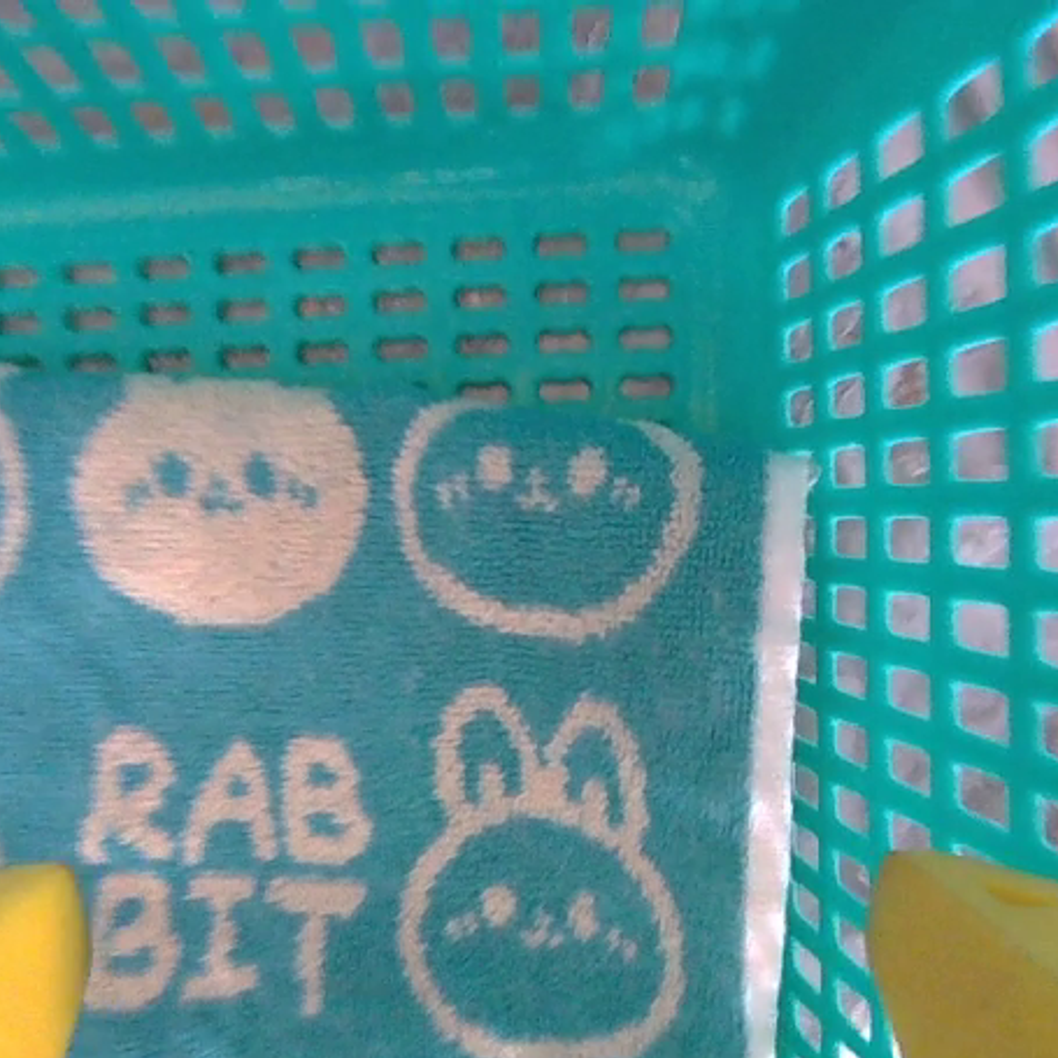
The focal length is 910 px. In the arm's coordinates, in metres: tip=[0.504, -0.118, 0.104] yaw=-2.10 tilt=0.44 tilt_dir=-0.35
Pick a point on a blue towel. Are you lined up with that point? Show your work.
Blue towel: at (384, 698)
Going straight down, the gripper lands at: (506, 764)
Error right in the picture ~ -0.020 m
Error up in the picture ~ 0.011 m
Picture right, in the arm's axes = (cos(yaw), sin(yaw)) = (cos(-2.10), sin(-2.10)) = (-0.505, -0.863)
Picture up, in the arm's axes = (-sin(yaw), cos(yaw)) = (0.863, -0.505)
Move = error right * picture right + error up * picture up = -0.020 * (-0.505, -0.863) + 0.011 * (0.863, -0.505) = (0.020, 0.012) m
Target = tip + move = (0.504, -0.118) + (0.020, 0.012) = (0.524, -0.106) m
Length of the move = sqrt(0.020**2 + 0.012**2) = 0.023 m
Lined up (within 0.02 m)? 0.023 >= 0.02, so no
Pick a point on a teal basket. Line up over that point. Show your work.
Teal basket: at (880, 238)
Going straight down, the gripper lands at: (506, 764)
Error right in the picture ~ 0.055 m
Error up in the picture ~ 0.080 m
Picture right, in the arm's axes = (cos(yaw), sin(yaw)) = (cos(-2.10), sin(-2.10)) = (-0.505, -0.863)
Picture up, in the arm's axes = (-sin(yaw), cos(yaw)) = (0.863, -0.505)
Move = error right * picture right + error up * picture up = 0.055 * (-0.505, -0.863) + 0.080 * (0.863, -0.505) = (0.041, -0.088) m
Target = tip + move = (0.504, -0.118) + (0.041, -0.088) = (0.545, -0.206) m
Length of the move = sqrt(0.041**2 + (-0.088)**2) = 0.097 m
Lined up to begin with (within 0.02 m)? 0.097 >= 0.02, so no
